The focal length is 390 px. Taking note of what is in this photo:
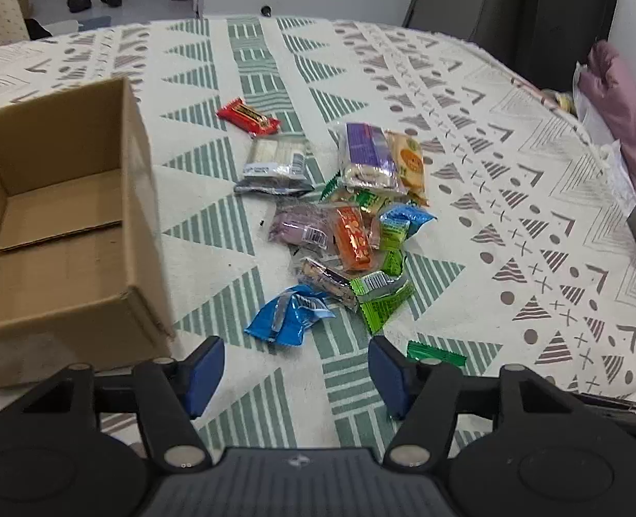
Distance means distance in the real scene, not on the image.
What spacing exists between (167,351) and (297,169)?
0.194 m

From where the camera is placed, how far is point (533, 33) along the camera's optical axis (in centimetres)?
59.1

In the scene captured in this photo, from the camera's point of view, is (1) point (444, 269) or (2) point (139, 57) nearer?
(1) point (444, 269)

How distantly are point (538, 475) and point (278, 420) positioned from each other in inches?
8.30

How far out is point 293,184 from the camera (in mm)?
340

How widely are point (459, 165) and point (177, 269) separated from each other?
1.121 feet

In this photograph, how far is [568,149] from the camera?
1.539 ft

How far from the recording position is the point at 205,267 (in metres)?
0.289

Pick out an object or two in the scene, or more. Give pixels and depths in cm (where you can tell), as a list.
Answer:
- yellow-orange pack [410, 163]: 36.9 cm
- dark screen [560, 5]: 56.0 cm
- cloth [534, 197]: 43.1 cm
- clear-wrapped bar [328, 280]

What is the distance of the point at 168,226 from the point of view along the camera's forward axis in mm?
303

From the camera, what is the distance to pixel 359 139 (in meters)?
0.365

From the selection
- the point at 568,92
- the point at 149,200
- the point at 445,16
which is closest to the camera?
the point at 149,200

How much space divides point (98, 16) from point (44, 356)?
1879 millimetres

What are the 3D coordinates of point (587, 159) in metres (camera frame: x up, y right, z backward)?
(0.144, 0.405, -0.458)

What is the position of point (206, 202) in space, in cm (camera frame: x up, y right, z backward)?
(4.9, -9.7, -32.4)

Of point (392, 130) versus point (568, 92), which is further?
point (568, 92)

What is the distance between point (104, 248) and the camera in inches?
10.56

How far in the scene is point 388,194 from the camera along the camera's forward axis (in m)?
0.334
